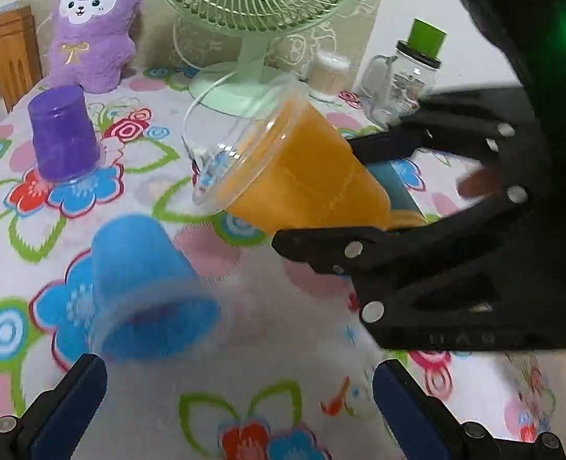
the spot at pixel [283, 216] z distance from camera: 0.137 metres.
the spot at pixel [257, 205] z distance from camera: 0.133 metres.
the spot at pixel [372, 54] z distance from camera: 0.511 metres.
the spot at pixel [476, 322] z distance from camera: 0.071 metres.
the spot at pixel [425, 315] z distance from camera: 0.082 metres.
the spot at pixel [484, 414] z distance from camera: 0.199 metres.
